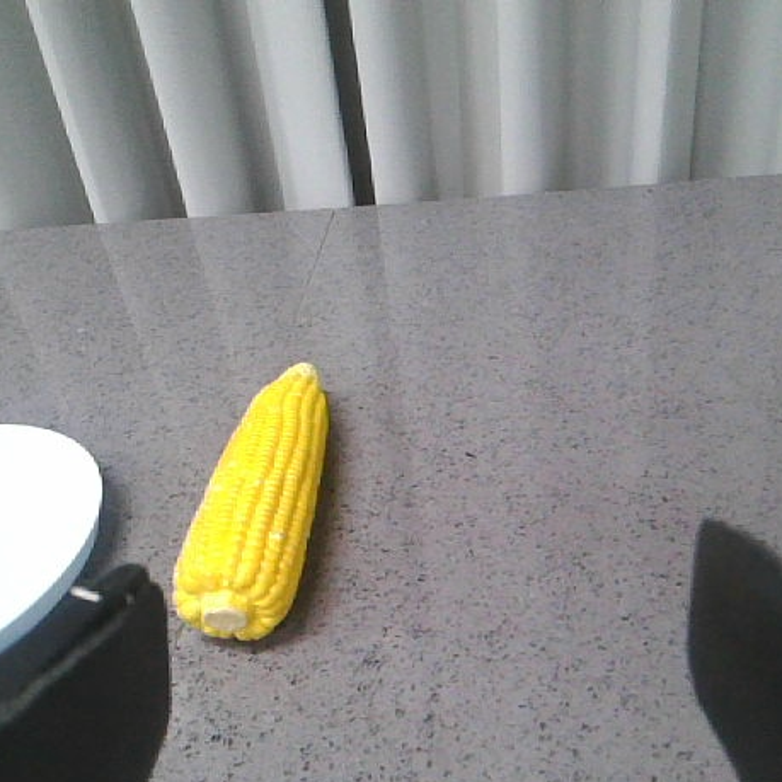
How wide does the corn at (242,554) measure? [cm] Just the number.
4.8
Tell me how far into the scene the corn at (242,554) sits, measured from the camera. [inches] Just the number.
13.2
